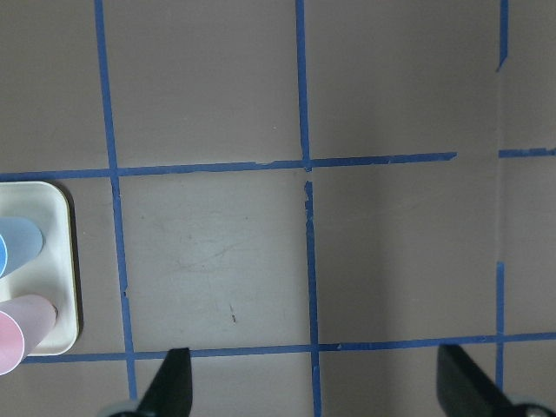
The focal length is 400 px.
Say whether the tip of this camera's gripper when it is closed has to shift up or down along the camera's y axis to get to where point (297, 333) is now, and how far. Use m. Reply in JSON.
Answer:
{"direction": "down", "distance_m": 0.104}

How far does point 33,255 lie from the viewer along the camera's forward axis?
0.477m

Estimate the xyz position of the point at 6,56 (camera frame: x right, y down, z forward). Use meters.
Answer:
(-0.332, -0.182, 0.481)

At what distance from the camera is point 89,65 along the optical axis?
18.98 inches

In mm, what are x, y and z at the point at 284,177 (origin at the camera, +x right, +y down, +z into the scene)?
(3, -37, 497)

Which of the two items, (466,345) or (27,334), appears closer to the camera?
(27,334)

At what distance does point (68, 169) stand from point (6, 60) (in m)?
0.148

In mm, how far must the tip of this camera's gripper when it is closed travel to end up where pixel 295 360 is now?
389

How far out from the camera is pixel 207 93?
0.486 m

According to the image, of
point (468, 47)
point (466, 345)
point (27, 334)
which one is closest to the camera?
point (27, 334)

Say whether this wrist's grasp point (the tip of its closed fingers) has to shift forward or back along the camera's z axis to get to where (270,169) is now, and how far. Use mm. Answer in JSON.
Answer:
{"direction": "forward", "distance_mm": 336}

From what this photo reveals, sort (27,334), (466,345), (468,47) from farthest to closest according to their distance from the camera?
(466,345), (468,47), (27,334)

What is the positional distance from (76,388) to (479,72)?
650 millimetres

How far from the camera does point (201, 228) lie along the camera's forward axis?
1.654ft

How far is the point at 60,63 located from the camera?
482 millimetres

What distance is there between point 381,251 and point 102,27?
43.5 centimetres

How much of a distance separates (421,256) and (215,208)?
0.879 feet

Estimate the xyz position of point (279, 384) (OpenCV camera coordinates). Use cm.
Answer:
(-0.3, 23.2, 52.7)

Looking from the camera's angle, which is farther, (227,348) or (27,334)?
(227,348)

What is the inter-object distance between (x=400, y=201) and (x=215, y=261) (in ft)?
0.799

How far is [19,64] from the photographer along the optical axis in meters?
0.482

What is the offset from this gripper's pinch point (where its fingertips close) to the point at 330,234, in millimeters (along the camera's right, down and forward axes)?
(49, -25, 345)

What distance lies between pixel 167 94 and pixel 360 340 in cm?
39.3

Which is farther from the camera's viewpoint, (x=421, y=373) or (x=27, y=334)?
(x=421, y=373)

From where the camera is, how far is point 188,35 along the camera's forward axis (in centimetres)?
47.8

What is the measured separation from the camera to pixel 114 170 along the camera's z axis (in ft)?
1.628

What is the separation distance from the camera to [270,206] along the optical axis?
501mm
